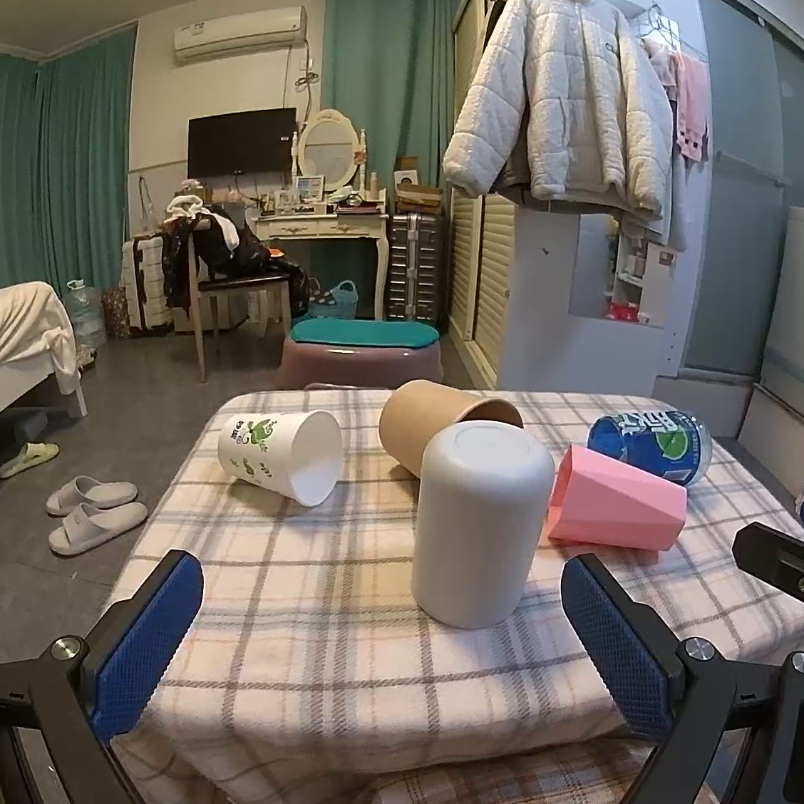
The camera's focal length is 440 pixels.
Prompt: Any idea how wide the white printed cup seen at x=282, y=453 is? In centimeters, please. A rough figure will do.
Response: Close to 6 centimeters.

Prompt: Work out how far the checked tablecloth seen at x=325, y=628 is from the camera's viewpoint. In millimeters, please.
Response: 229 millimeters.

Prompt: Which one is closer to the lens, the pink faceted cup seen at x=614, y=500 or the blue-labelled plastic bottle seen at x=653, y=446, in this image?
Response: The pink faceted cup is closer.

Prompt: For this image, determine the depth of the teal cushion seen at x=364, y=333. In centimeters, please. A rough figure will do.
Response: 90 centimeters.

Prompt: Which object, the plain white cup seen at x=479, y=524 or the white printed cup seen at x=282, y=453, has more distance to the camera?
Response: I think the white printed cup.

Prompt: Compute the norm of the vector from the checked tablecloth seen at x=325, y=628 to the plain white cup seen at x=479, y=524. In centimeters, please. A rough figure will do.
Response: My estimate is 11 centimeters.

